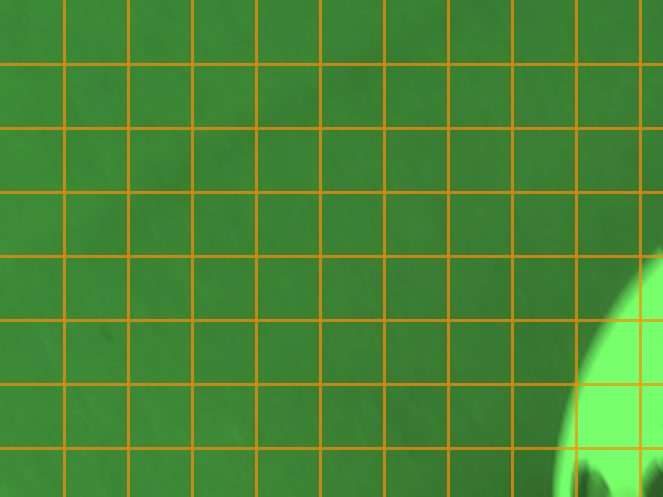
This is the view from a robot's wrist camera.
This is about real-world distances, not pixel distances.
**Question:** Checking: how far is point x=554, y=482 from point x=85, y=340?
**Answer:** About 3.8 inches.

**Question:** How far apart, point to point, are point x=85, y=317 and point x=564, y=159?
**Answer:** About 3.9 inches.

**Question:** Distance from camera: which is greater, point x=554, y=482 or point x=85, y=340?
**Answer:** Point x=85, y=340.

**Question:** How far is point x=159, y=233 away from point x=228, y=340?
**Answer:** About 1.0 inches.

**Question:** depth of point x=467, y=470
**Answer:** About 7.2 inches.

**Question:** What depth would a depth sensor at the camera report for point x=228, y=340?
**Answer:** About 7.8 inches.

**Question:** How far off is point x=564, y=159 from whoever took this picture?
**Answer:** About 7.3 inches.

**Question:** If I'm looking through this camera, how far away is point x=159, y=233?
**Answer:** About 8.1 inches.

